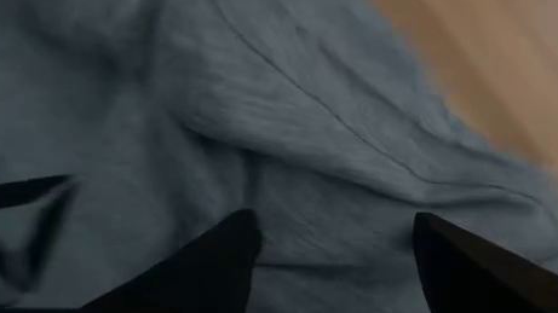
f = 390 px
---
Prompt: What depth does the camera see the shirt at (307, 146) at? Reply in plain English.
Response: 11.2 cm.

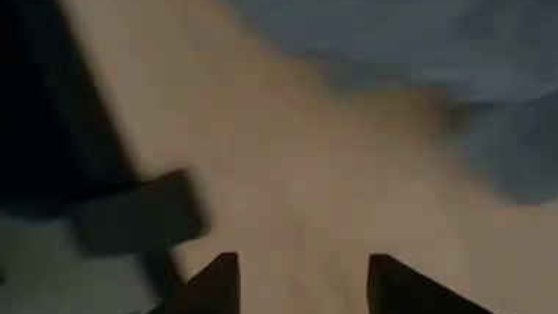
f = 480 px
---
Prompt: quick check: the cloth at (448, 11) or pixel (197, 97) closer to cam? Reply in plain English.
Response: Should be the cloth at (448, 11).

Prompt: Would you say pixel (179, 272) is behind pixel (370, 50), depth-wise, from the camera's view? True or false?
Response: true

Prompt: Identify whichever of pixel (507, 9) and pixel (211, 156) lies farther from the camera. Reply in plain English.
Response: That's pixel (211, 156).

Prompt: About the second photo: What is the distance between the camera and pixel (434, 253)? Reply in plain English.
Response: About 16.1 cm from the camera.

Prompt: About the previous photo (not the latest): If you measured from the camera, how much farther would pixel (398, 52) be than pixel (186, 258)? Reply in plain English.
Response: The gap is 4.6 cm.

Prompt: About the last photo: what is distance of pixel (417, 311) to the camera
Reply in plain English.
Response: Roughly 7.7 cm from the viewpoint.

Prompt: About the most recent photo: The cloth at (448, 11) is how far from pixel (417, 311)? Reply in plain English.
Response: 9.0 cm or so.

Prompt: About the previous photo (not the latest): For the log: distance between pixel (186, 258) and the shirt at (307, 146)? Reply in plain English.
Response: roughly 5.0 cm

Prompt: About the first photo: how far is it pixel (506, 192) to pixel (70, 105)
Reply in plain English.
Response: Just about 13.5 cm.

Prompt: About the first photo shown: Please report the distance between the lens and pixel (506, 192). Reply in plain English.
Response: It's 12.6 cm away.

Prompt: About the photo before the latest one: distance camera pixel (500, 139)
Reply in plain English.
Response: Looks like 12.6 cm.

